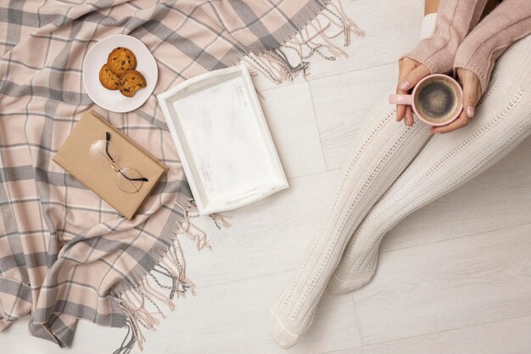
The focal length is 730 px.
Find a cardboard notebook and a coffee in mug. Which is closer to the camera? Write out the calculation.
Cardboard notebook: at (104, 172), depth ≈ 152.9 cm
Coffee in mug: at (433, 99), depth ≈ 120.8 cm
Compare the depths: 120.8 < 152.9
Answer: coffee in mug
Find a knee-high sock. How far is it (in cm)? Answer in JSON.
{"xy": [354, 205], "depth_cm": 140.8}
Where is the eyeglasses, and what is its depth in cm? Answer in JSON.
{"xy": [109, 158], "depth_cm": 152.0}
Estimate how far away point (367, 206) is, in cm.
142.1
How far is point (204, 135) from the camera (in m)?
1.566
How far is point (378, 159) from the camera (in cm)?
134.2
